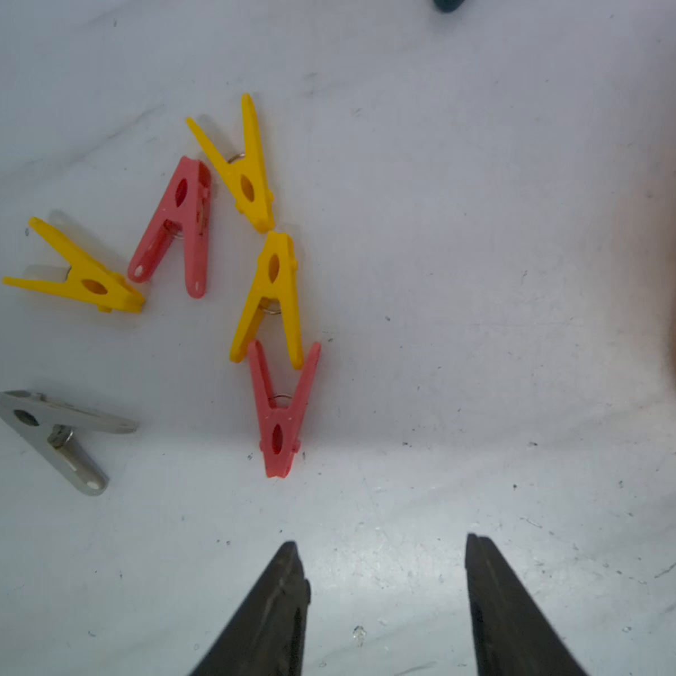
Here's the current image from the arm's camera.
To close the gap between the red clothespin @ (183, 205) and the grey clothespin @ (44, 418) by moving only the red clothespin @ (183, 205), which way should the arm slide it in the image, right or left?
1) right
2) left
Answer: 2)
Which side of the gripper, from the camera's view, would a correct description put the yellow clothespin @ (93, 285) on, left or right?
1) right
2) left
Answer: 2)
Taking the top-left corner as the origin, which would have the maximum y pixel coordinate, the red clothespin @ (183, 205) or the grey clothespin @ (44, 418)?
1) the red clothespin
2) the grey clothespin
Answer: 2)
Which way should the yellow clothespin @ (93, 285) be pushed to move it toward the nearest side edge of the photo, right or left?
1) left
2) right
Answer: 1)
